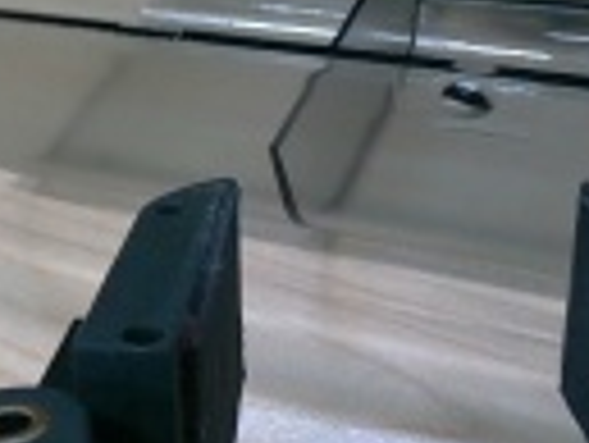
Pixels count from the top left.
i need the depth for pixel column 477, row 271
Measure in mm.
150 mm.
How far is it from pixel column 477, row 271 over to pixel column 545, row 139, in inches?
1.5 in.
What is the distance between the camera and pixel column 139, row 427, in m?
0.072 m.
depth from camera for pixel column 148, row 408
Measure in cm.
7.2 cm.
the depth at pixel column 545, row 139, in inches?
4.6 in.
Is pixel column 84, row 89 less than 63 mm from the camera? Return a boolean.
False
